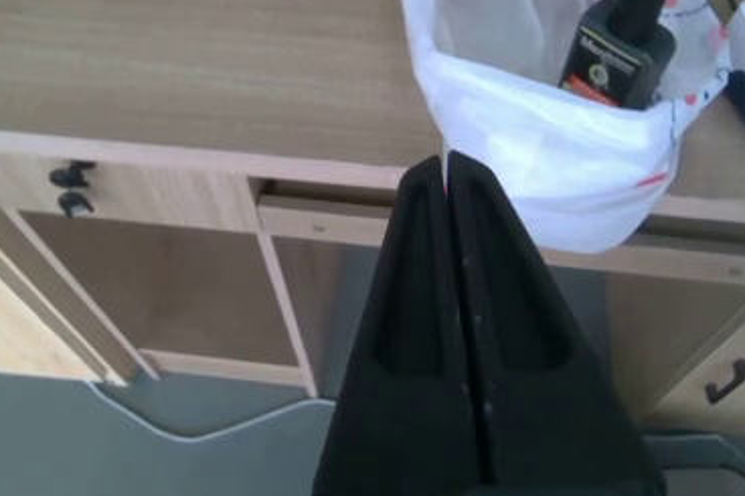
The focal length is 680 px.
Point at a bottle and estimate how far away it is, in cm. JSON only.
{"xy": [624, 45], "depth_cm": 42.5}
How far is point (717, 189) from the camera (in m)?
0.48
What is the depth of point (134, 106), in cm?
50.8
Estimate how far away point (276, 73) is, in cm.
52.9
